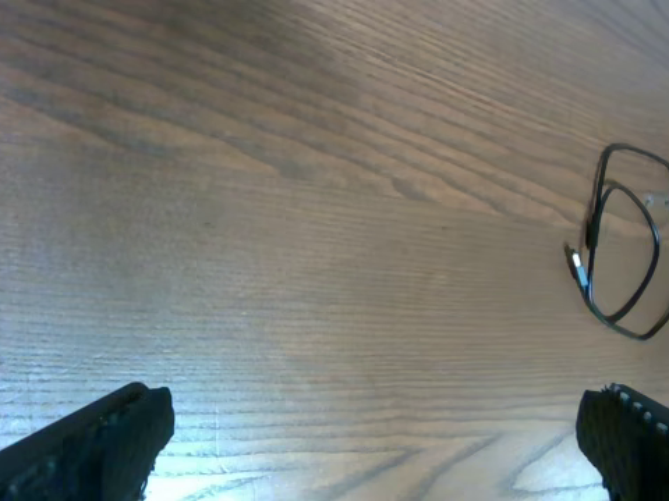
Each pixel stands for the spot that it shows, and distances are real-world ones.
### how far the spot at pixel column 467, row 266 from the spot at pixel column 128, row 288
about 230 millimetres

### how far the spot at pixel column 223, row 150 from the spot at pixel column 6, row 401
about 161 millimetres

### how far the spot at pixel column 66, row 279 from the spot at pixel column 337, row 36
about 210 millimetres

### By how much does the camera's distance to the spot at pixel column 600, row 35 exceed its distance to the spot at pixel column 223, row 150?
about 141 millimetres

